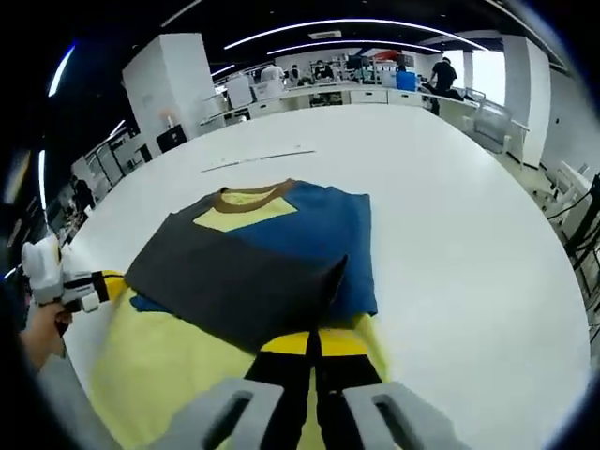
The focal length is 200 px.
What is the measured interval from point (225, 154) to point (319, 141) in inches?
10.35

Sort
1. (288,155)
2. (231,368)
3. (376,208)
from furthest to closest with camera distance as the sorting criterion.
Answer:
1. (288,155)
2. (376,208)
3. (231,368)

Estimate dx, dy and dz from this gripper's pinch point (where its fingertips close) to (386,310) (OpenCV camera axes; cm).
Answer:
(5.0, 0.1, 1.4)

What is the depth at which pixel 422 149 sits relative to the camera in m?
0.322

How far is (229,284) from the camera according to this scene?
17.4cm

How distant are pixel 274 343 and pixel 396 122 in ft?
1.961

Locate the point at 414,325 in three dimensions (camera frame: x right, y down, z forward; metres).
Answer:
(0.081, 0.066, 0.126)

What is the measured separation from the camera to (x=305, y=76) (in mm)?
3778

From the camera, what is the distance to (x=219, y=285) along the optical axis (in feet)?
0.578

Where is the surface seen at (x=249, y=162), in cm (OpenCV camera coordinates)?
(-12.8, -16.6, 39.0)

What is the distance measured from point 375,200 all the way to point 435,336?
0.173 m

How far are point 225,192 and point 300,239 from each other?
19.3 cm

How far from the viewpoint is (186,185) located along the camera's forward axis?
1.295 feet

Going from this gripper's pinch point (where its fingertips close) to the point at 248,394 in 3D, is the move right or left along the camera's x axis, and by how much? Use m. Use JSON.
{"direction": "left", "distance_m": 0.033}

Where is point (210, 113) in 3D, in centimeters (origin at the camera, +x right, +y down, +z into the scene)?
(-128.5, -163.5, 194.9)

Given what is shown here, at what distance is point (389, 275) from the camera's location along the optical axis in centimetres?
16.3

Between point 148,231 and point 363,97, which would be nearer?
point 148,231

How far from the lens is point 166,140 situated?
6.059 ft

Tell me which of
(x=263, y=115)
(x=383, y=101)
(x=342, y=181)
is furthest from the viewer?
(x=263, y=115)

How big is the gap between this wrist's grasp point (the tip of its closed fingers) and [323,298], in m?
0.018

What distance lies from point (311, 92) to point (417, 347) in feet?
7.773

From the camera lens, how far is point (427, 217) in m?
0.201

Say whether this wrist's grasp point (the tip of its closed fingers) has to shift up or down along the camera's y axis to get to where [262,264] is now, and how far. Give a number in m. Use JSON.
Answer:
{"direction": "up", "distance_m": 0.032}

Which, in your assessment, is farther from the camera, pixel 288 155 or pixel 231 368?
pixel 288 155

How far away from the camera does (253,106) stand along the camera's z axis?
1814mm

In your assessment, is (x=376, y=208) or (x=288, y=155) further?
(x=288, y=155)

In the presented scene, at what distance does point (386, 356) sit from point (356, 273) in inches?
2.74
